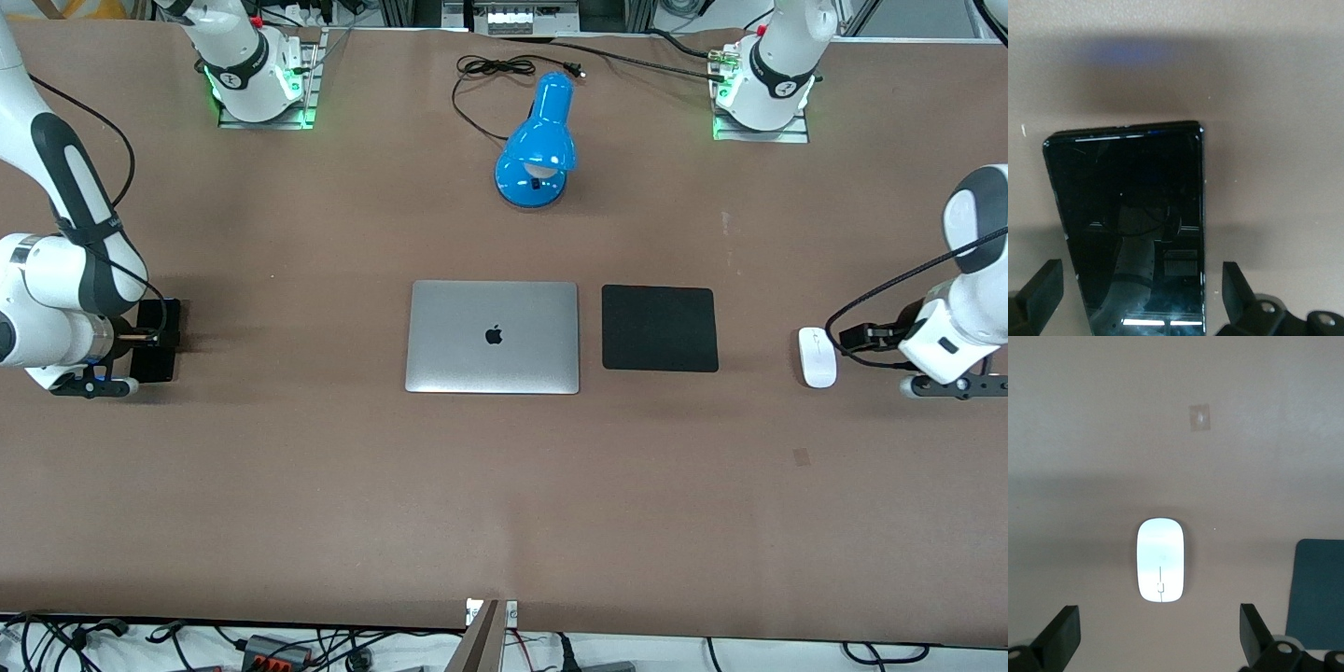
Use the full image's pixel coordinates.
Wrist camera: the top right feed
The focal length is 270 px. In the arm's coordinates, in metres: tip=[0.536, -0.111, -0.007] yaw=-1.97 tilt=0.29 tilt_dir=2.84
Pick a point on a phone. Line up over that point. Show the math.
Phone: pixel (1130, 224)
Spot straight below the gripper: (1145, 267)
Error right in the picture ≈ -0.006 m
Error up in the picture ≈ 0.042 m
Picture right, in the arm's axes = (cos(yaw), sin(yaw)) = (cos(-1.97), sin(-1.97)) = (-0.389, -0.921)
Picture up, in the arm's axes = (-sin(yaw), cos(yaw)) = (0.921, -0.389)
Move = error right × picture right + error up × picture up = -0.006 × (-0.389, -0.921) + 0.042 × (0.921, -0.389) = (0.041, -0.011) m
Target = tip + move = (0.536, -0.111) + (0.041, -0.011) = (0.577, -0.122) m
Distance to move = √(0.041² + (-0.011)²) = 0.042 m
Lined up before moving (within 0.02 m)? 0.042 ≥ 0.02, so no
